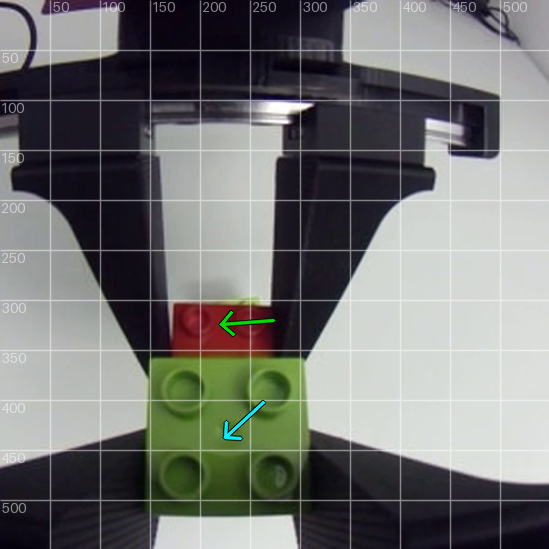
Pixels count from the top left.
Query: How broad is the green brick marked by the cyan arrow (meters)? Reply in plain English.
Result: The real width of the green brick marked by the cyan arrow is roughly 0.032 metres.
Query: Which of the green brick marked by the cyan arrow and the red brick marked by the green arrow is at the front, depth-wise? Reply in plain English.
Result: When the green brick marked by the cyan arrow and the red brick marked by the green arrow are compared by distance to the camera, the closer is the green brick.
